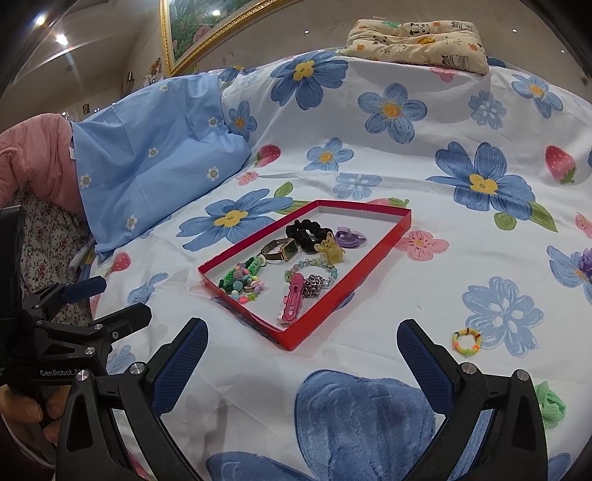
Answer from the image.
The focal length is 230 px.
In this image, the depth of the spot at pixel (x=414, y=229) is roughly 33 cm.
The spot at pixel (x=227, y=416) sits 14 cm from the camera.
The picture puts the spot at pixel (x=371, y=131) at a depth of 52 cm.
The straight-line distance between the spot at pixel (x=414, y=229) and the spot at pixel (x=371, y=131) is 35 cm.
